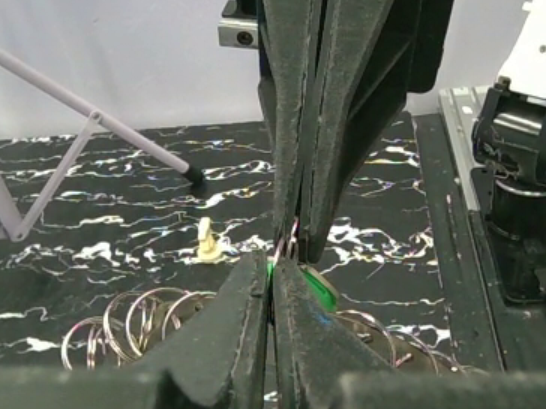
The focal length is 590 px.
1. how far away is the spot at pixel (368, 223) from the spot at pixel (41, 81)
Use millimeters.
345
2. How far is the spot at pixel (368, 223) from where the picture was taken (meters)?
0.600
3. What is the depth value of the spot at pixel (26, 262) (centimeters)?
62.3
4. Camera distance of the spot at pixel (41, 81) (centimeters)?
54.6
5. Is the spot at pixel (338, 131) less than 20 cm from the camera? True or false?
True
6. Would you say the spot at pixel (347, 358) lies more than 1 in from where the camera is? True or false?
True
